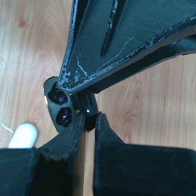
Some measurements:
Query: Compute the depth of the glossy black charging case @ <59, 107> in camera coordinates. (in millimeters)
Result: 144 millimeters
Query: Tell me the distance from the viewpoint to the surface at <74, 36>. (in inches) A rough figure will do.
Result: 4 inches
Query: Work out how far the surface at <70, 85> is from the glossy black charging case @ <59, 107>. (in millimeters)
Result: 40 millimeters
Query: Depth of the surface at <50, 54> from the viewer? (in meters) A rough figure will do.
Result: 0.36 meters
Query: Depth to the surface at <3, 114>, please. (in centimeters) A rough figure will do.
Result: 34 centimeters
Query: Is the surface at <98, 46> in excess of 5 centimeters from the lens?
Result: Yes
